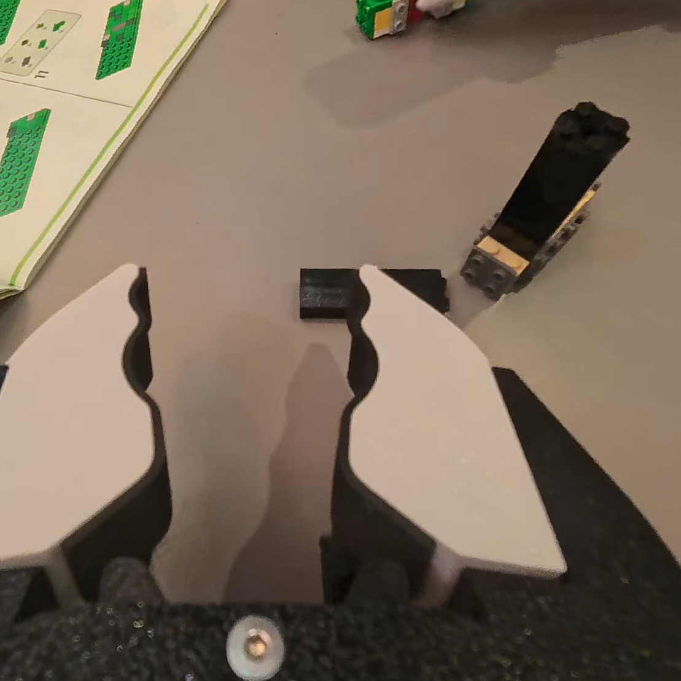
farther one between the spot at (x=675, y=368) and the spot at (x=166, y=549)	the spot at (x=675, y=368)
depth of the spot at (x=618, y=191)	0.207 m
true distance the spot at (x=440, y=435) to the spot at (x=315, y=182)	0.144 m
the spot at (x=315, y=182) distance from viewpoint	0.201 m
the spot at (x=440, y=435) distance from lens	0.084 m
the spot at (x=446, y=152) range from camera	0.211 m
the spot at (x=568, y=506) camera range	0.076 m
